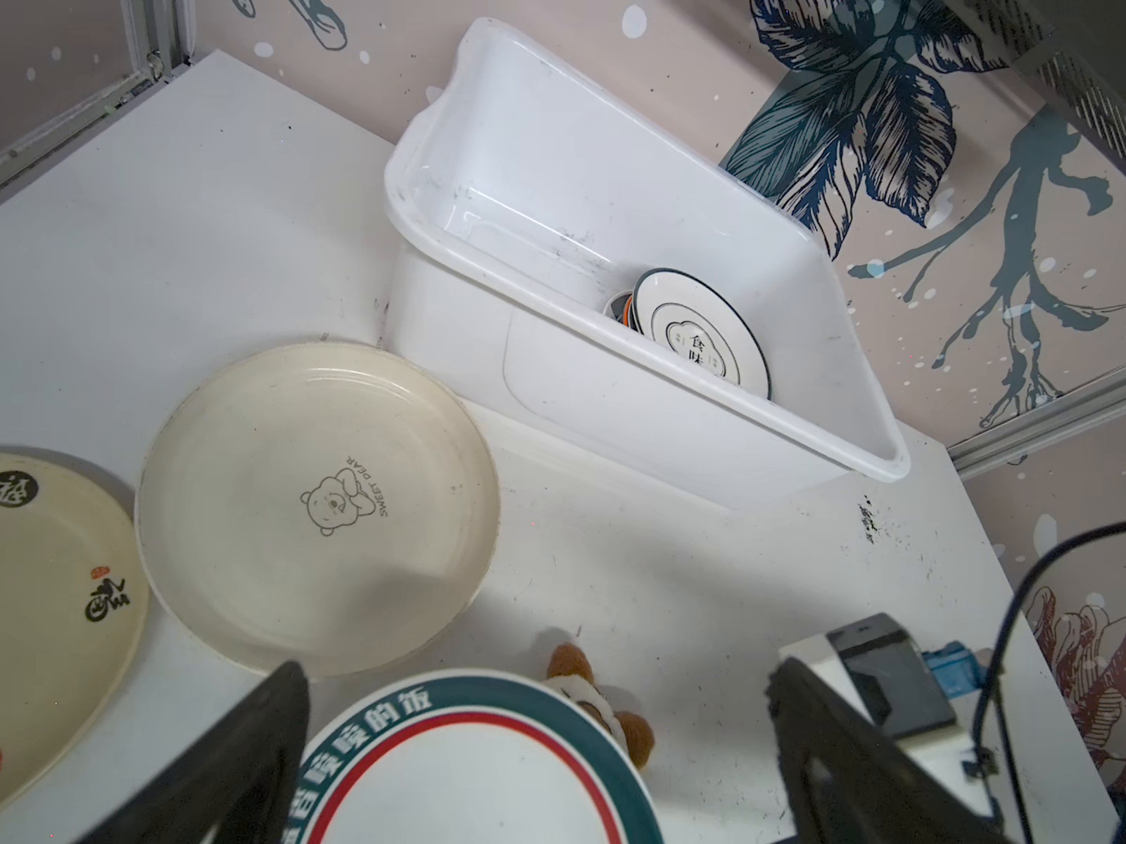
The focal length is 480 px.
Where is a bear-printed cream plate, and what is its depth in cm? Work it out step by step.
Position in the image: (317, 504)
Edge pixels: (284, 346), (350, 673)
Apparent size = √((350 − 284)² + (673 − 346)²) = 334 px
True size ≈ 19.1 cm
Depth = focal length × true size ÷ apparent size = 480 × 19.1 ÷ 334 = 27.4 cm
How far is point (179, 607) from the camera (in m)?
0.224
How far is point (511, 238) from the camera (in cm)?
52.0
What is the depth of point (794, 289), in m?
0.530
